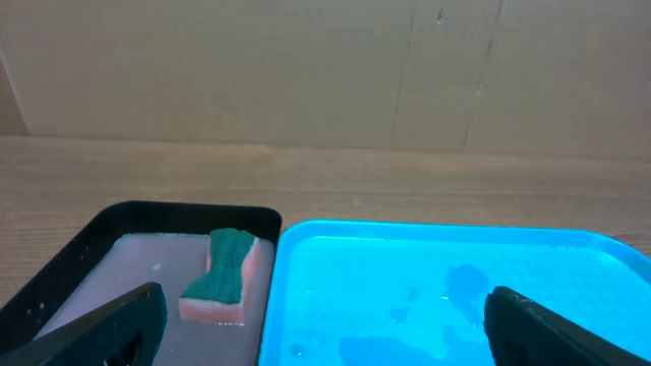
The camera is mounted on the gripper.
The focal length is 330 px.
Input: Which way is the cyan plate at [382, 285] from the fingertips, left or right, and how far? A rough figure will do.
Output: 6 centimetres to the right
Input: How far forward of the tool tip is the cyan plate, along the tool axis? A rough figure will do.
Output: About 18 centimetres
